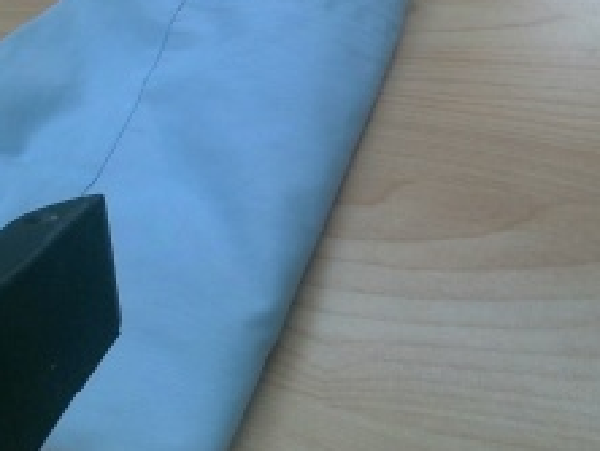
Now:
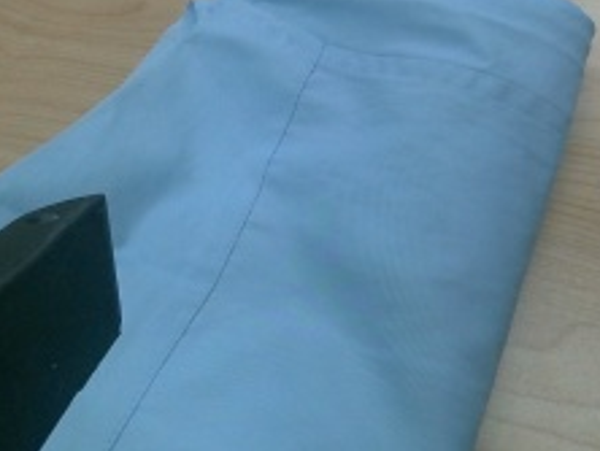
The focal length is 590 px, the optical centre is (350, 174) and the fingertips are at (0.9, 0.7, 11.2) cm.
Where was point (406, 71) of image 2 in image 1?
out of view
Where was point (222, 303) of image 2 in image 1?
[104, 188]
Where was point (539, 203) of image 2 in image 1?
[364, 90]
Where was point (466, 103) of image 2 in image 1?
[299, 14]
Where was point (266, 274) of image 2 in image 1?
[141, 164]
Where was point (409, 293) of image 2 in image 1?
[259, 168]
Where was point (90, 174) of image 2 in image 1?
out of view
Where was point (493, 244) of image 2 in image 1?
[319, 118]
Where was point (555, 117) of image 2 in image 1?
[379, 23]
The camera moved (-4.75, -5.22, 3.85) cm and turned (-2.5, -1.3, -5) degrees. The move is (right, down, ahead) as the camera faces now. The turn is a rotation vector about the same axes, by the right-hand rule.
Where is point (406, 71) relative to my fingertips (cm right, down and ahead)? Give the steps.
In image 1: out of view, so can't triangulate
Depth by eye ≈ 20.5 cm
Right of the camera = (x − centre x) × depth / focal length = (406 − 350) × 20.5 / 590 = 1.9 cm
Down from the camera = (y − centre y) × depth / focal length = (71 − 174) × 20.5 / 590 = -3.6 cm
From the fingertips = (right, down, depth) − fingertips = (1.9, -3.6, 20.5) − (0.9, 0.7, 11.2) = (1.0, -4.3, 9.3) cm
Between the fingers? no
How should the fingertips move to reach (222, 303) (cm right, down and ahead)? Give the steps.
In image 1: (104, 188)
Lens distortion: small
With the camera's turn undone = (104, 188) rotated by (2.5, 1.3, 5) degrees = (120, 142)
Shift in y = 142 − 303 = -161 px
Pixels from centre = 142 − 174 = -32 px
Depth = (focal length × move down − pixels from centre × move ahead) / shift = (590 × (-5.22) − (-32) × 3.85) / (-161) = (-3079.8 − (-123.2)) / (-161) = -2956.6 / (-161) = 18.4 cm
Right of the camera = (x − centre x) × depth / focal length = (222 − 350) × 18.4 / 590 = -4.0 cm
Down from the camera = (y − centre y) × depth / focal length = (303 − 174) × 18.4 / 590 = 4.0 cm
From the fingertips = (right, down, depth) − fingertips = (-4.0, 4.0, 18.4) − (0.9, 0.7, 11.2) = (-4.9, 3.3, 7.2) cm
Between the fingers? no
